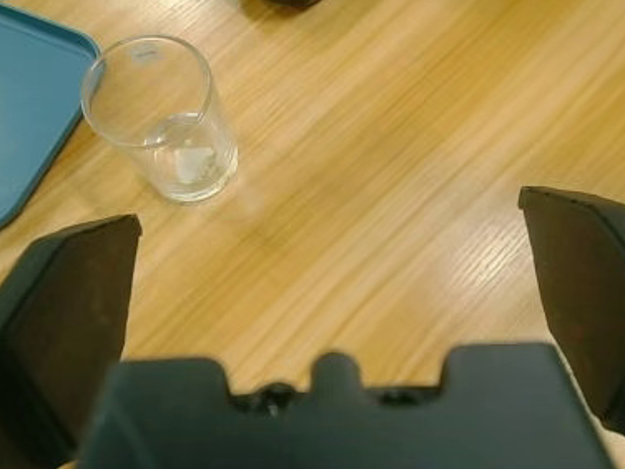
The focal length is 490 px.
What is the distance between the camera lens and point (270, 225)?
334 millimetres

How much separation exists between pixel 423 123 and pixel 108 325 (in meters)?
0.291

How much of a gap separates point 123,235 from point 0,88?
0.342 meters

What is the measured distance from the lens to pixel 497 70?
0.359 metres

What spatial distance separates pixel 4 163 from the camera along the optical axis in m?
0.359

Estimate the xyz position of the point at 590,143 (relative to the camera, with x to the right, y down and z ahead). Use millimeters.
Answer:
(192, -63, 337)

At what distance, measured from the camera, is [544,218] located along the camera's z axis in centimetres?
10.9

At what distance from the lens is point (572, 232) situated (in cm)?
9.7

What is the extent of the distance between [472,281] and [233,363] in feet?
0.527

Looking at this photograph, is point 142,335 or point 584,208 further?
point 142,335

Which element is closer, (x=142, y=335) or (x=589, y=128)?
(x=142, y=335)

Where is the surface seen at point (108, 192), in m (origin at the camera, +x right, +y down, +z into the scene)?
(-0.141, -0.029, 0.349)

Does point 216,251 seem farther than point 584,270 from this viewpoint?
Yes

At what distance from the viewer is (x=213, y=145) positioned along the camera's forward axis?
30.6cm

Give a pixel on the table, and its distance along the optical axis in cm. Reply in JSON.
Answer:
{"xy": [452, 103], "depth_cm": 35.4}

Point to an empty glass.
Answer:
(162, 120)

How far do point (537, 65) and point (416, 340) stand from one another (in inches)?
8.67

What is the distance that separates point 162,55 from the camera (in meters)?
0.301

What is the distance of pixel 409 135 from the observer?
0.348 metres
